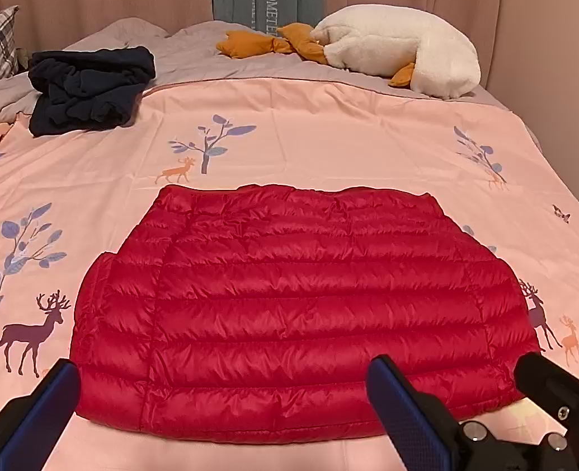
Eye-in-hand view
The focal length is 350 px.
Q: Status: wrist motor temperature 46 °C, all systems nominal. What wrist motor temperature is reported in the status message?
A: 46 °C
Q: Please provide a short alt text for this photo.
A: A red quilted item lies spread out on a pale pink sheet printed with deer and plants, with a dark folded cloth and a white plush object behind it.
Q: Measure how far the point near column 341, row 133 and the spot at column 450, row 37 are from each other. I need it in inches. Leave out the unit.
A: 19.5
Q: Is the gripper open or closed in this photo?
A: It is open.
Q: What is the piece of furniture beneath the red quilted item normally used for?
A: It is normally used for sleeping or resting.
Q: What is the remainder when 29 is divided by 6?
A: The remainder is 5.
